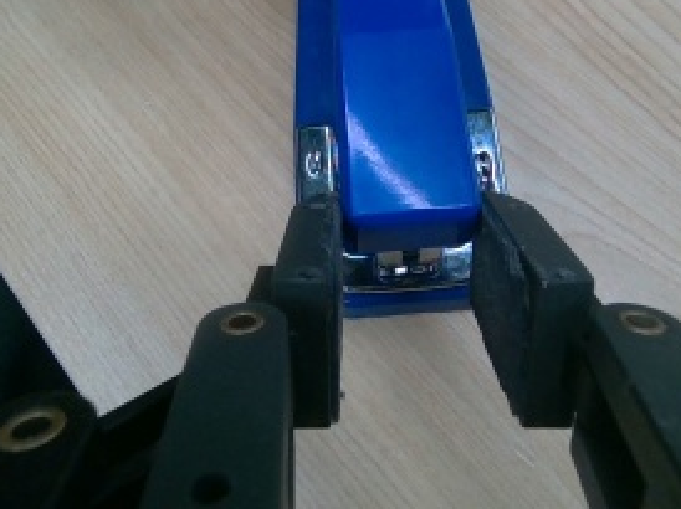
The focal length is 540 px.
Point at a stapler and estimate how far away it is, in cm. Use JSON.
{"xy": [396, 117], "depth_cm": 9.4}
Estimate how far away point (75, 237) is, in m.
0.159
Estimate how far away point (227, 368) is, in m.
0.062
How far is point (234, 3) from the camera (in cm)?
17.9
